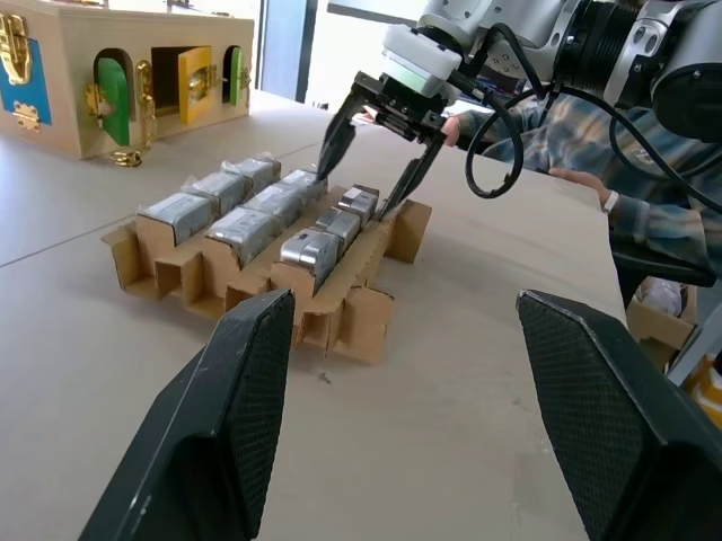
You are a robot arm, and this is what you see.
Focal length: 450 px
The estimated distance from pixel (26, 255) to the tray at (340, 306) is 20.5 cm.
Seen from the camera, pixel (190, 256) lies at a depth of 24.9 cm.
Of pixel (535, 45) and the tray at (340, 306), the one in front from the camera's view is the tray at (340, 306).
Between pixel (407, 82) and pixel (340, 344), the nearer to the camera turns out to be pixel (340, 344).
Along the camera's viewing axis, pixel (26, 255) is 27.6 cm out.
Measured from the camera, pixel (134, 240) is 26.8 cm away.
The depth at pixel (328, 374) is 23.6 cm.
